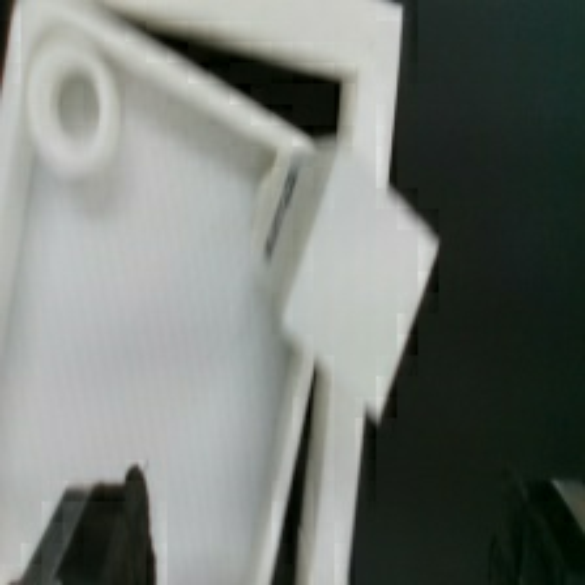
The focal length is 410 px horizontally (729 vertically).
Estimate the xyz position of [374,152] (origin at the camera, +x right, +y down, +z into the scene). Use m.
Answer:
(0.039, -0.038, 0.204)

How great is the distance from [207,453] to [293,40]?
0.132m

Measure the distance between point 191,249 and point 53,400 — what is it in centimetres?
8.2

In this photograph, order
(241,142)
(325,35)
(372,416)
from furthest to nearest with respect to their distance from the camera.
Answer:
(372,416) → (241,142) → (325,35)

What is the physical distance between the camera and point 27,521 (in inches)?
8.46

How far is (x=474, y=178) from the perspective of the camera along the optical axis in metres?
0.245

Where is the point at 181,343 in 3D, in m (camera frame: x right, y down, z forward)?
(-0.062, 0.017, 0.221)

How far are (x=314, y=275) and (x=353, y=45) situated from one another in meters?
0.120

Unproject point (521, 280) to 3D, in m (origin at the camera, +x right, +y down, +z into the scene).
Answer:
(0.140, -0.003, 0.258)

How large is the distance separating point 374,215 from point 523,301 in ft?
0.665

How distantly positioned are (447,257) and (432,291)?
15 millimetres

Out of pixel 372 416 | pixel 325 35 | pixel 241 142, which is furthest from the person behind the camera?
pixel 372 416

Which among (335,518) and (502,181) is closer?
(335,518)

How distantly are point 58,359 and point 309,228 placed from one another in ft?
0.552

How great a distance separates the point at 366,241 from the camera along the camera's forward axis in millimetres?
100

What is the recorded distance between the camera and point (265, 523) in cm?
22.5

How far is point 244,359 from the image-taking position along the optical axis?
0.229 m

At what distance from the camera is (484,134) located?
24.4cm

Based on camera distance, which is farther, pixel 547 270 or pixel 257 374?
pixel 547 270

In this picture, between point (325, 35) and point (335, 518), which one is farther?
point (335, 518)

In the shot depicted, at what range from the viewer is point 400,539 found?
0.852 ft

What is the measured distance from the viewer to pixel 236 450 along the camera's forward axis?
233 mm

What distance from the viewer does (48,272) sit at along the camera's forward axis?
206 mm
